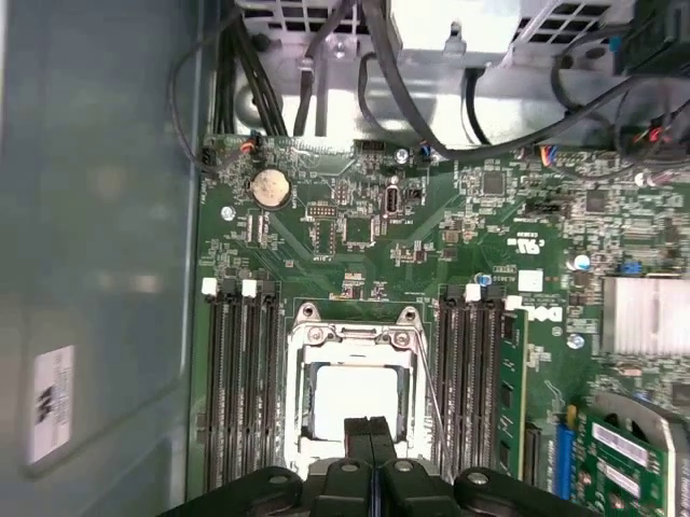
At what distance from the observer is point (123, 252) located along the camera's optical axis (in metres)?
0.16

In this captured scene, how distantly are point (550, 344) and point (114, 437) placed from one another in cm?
21.6

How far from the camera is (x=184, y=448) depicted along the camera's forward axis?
0.23 m

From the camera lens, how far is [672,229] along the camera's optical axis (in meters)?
0.24

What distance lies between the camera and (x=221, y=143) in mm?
237

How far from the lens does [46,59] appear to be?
0.12m

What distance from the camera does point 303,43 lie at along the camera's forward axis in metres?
0.25

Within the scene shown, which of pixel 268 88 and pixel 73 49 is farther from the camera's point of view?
pixel 268 88

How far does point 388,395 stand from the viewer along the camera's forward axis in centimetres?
22.6

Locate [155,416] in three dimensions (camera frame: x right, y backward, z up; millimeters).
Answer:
(-86, -195, -71)

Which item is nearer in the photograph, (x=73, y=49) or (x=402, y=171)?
(x=73, y=49)

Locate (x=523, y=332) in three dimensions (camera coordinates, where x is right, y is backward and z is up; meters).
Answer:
(0.086, -0.204, -0.033)

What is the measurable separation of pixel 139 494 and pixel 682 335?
283 mm

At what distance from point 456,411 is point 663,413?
0.303 feet

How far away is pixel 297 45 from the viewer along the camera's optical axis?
0.829ft

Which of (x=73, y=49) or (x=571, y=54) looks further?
(x=571, y=54)

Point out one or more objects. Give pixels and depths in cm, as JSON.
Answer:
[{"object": "socket", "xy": [358, 397], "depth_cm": 22.5}]

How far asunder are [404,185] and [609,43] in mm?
139
